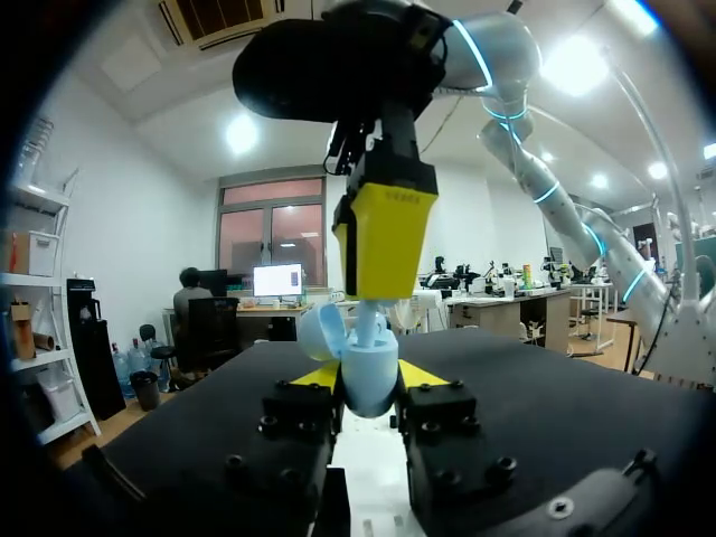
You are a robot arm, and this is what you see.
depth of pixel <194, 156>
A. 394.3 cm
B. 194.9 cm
B
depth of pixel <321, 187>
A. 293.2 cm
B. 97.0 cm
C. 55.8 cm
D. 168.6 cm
A
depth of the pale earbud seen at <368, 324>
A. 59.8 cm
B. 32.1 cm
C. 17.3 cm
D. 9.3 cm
D
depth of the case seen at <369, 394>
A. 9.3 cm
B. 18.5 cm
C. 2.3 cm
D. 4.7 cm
A
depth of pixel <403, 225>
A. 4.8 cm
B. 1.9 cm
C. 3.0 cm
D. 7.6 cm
D
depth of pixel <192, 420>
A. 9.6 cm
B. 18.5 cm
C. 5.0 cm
B
